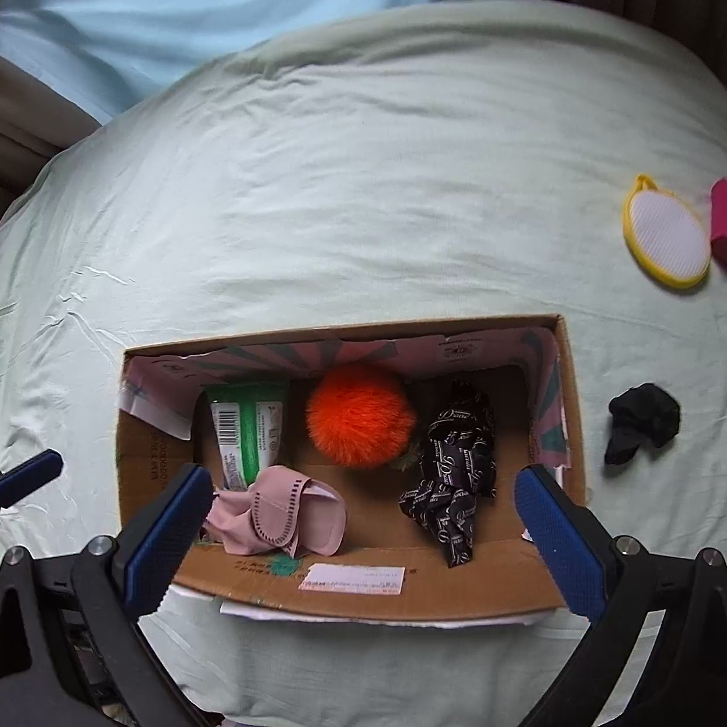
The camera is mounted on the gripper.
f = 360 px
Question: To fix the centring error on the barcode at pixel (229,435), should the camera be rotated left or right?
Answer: Left

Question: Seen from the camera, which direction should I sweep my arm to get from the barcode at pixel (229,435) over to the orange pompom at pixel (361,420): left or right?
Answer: Right

